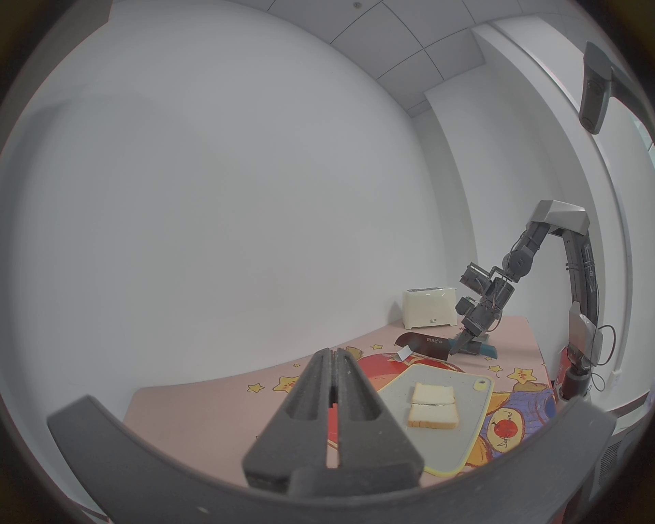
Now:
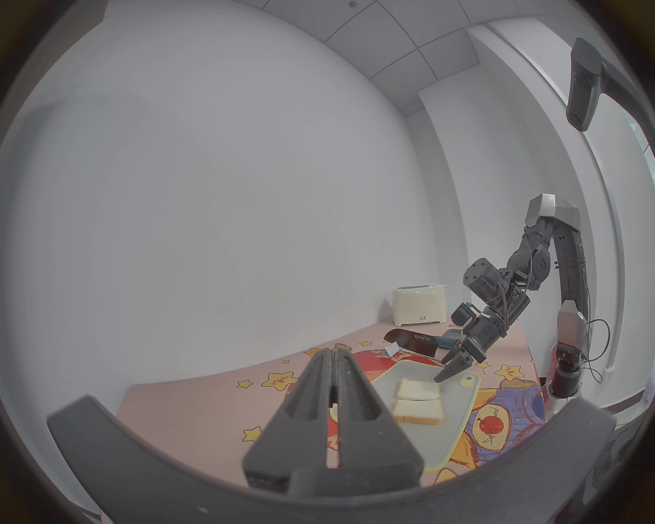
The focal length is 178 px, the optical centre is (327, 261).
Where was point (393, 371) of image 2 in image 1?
[406, 375]
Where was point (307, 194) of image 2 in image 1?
[317, 195]
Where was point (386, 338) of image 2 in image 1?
[397, 341]
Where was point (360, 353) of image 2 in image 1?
[371, 357]
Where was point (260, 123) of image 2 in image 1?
[269, 124]
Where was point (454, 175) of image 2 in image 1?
[462, 176]
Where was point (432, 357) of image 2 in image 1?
[444, 361]
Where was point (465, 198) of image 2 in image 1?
[474, 199]
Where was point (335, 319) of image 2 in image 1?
[345, 322]
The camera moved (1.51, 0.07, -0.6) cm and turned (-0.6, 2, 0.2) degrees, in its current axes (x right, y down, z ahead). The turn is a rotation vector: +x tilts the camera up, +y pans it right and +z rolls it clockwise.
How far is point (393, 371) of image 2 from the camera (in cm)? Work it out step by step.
In image 1: (406, 375)
Lens distortion: too large to triangulate
Depth by eye ≈ 35.2 cm
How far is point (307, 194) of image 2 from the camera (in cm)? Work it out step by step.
In image 1: (317, 195)
Lens distortion: small
Corrected for the turn = (317, 195) rotated by (0.6, -2, -0.2) degrees = (310, 193)
Disparity in x = 310 - 307 = 3 px, too small to triangulate
Depth by eye ≈ 61.0 cm
